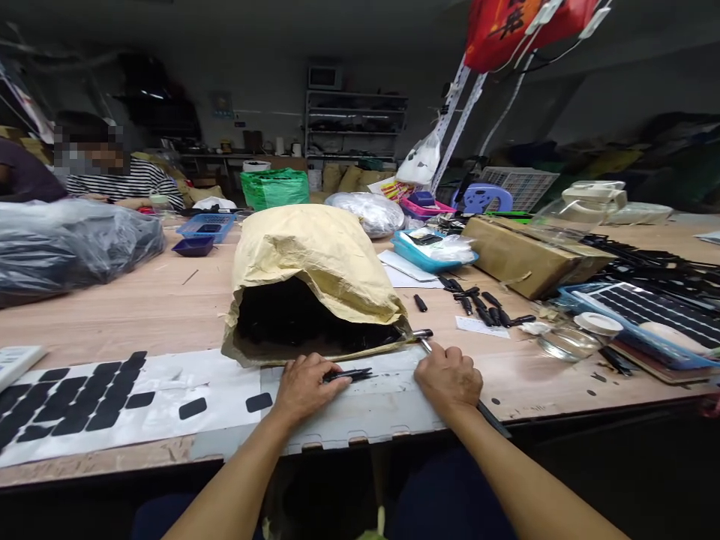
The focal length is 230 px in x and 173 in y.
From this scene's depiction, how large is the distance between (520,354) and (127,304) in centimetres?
93.3

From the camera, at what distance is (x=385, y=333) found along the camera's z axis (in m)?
0.514

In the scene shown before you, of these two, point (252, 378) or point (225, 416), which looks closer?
point (225, 416)

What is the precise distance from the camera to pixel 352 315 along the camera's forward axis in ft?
1.486

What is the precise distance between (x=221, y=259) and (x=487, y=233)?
0.925 metres

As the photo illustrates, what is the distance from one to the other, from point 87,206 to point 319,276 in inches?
32.87

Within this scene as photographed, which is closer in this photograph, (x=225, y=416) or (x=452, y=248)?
(x=225, y=416)

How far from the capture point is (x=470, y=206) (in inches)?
73.58

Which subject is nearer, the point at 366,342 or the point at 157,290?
the point at 366,342

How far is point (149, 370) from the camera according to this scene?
0.368m

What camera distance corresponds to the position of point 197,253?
2.456 feet

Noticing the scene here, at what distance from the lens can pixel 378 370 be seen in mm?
455

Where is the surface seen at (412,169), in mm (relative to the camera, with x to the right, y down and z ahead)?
(250, -670, 1246)

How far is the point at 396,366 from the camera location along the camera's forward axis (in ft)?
1.558

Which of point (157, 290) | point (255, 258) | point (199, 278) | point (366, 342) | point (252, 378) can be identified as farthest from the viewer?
point (199, 278)

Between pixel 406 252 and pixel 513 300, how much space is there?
0.349m

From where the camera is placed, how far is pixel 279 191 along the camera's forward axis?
1178 mm

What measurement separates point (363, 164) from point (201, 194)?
8.404 feet

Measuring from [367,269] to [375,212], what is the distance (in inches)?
21.31

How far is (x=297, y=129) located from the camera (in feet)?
11.927

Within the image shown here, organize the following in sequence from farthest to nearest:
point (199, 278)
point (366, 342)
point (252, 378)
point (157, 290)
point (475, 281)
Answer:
1. point (475, 281)
2. point (199, 278)
3. point (157, 290)
4. point (366, 342)
5. point (252, 378)

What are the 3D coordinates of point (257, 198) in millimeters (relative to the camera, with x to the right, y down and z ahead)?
(-564, -527, 1197)

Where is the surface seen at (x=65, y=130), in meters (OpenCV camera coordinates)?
(-1.147, -0.729, 0.695)
